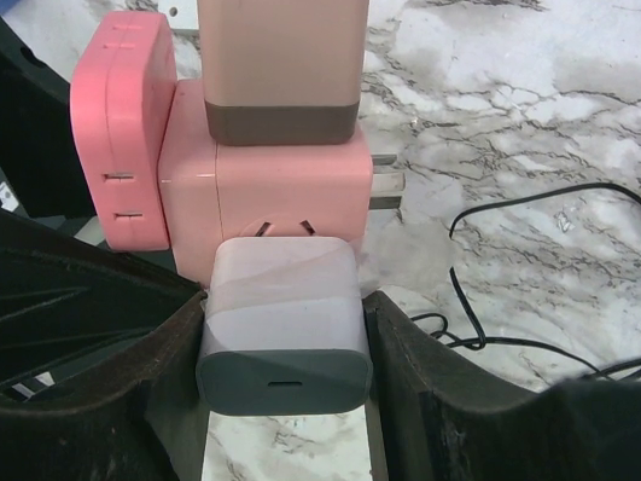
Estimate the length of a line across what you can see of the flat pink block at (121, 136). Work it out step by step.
Actual size ≈ 6.7 cm
Opposite edges: (117, 249), (126, 12)
Size in pixels = sqrt((126 - 117)^2 + (249 - 12)^2) = 237 px
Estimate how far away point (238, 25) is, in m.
0.111
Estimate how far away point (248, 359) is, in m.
0.108
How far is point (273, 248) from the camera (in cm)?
13.4
